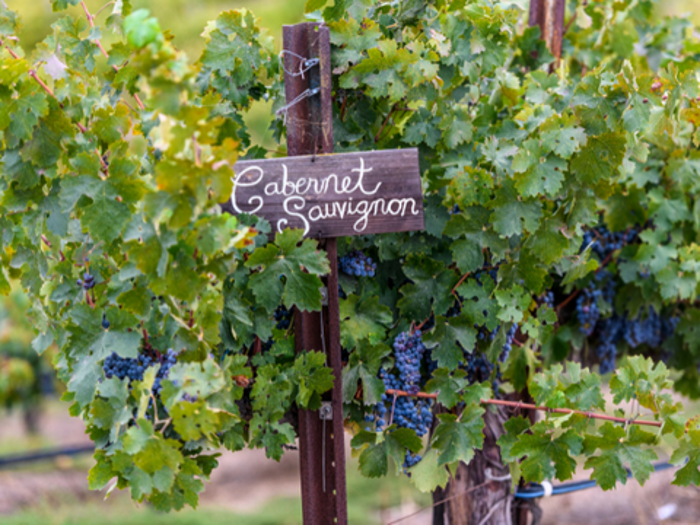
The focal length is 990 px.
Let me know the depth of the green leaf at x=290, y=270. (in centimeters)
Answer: Approximately 134.2 centimeters.
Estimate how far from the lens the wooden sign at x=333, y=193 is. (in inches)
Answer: Approximately 53.6 inches.
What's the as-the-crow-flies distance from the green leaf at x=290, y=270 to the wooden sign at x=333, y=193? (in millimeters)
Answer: Approximately 122 millimeters.
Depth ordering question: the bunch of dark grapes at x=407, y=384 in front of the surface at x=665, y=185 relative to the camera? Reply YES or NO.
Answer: YES.
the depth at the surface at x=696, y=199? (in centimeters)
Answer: Approximately 176.9 centimeters.
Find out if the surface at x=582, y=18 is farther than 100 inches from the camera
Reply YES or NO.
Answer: NO.
